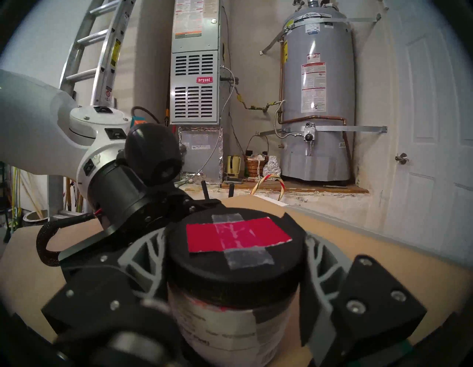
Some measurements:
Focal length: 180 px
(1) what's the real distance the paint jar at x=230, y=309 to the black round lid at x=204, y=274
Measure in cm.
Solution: I'd say 2.0 cm.
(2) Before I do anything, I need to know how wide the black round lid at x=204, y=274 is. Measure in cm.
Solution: It's about 6.7 cm across.
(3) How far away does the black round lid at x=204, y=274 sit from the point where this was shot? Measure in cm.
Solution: Maybe 7.2 cm.
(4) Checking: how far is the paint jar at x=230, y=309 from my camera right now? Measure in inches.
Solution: It's roughly 2.9 in from the lens.
